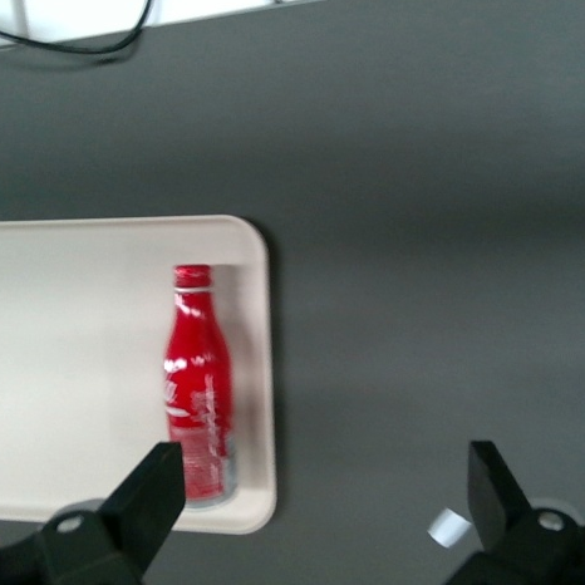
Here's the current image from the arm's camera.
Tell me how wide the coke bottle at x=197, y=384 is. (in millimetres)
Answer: 50 millimetres
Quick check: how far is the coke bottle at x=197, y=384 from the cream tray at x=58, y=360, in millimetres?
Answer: 153 millimetres
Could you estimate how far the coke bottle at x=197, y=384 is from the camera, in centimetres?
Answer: 38.0 centimetres
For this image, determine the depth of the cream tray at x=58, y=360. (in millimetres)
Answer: 432 millimetres
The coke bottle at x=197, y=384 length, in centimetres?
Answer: 18.9 centimetres
